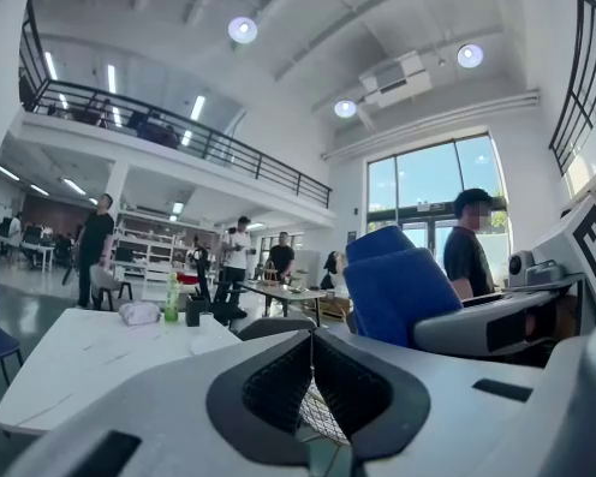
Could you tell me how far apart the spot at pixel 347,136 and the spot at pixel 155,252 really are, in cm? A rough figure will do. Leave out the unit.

796

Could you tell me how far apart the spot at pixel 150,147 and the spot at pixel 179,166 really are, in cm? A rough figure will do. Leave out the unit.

60

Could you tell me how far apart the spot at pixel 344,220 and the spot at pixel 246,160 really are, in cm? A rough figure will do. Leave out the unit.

316

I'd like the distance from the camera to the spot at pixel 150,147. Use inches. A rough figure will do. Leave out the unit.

96

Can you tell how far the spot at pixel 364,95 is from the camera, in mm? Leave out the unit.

3753

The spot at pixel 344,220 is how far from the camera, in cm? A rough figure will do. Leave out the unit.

530

